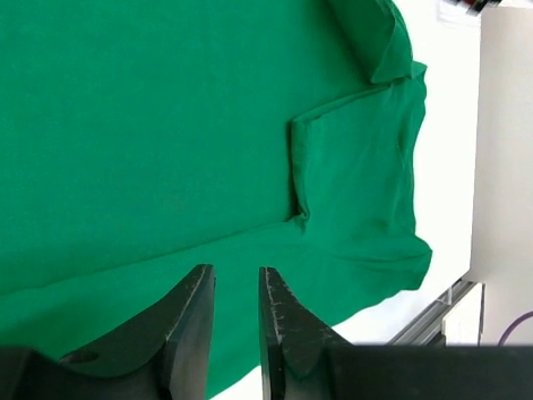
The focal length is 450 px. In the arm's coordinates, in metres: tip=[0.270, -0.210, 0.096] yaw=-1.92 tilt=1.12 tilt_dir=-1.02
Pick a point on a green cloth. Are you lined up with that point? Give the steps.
Green cloth: at (99, 102)
Where the gripper would land if it went straight down: (96, 251)
Offset right in the picture ≈ 0.003 m
Offset up in the picture ≈ 0.066 m
Picture right, in the arm's axes = (cos(yaw), sin(yaw)) = (cos(-1.92), sin(-1.92)) = (-0.342, -0.940)
Picture up, in the arm's axes = (-sin(yaw), cos(yaw)) = (0.940, -0.342)
Move = offset right * picture right + offset up * picture up = 0.003 * (-0.342, -0.940) + 0.066 * (0.940, -0.342) = (0.061, -0.025) m
Target = tip + move = (0.270, -0.210) + (0.061, -0.025) = (0.331, -0.235) m
Length of the move = sqrt(0.061^2 + (-0.025)^2) = 0.066 m
Lined up (within 0.02 m)? 0.066 >= 0.02, so no
